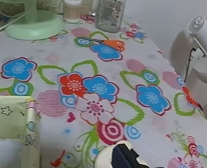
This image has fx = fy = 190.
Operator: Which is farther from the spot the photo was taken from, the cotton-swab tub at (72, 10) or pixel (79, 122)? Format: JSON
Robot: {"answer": "cotton-swab tub at (72, 10)"}
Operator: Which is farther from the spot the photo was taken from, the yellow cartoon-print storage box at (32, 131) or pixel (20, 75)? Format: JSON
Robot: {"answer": "pixel (20, 75)"}
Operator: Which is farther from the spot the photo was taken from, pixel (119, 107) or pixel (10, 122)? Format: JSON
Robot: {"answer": "pixel (119, 107)"}
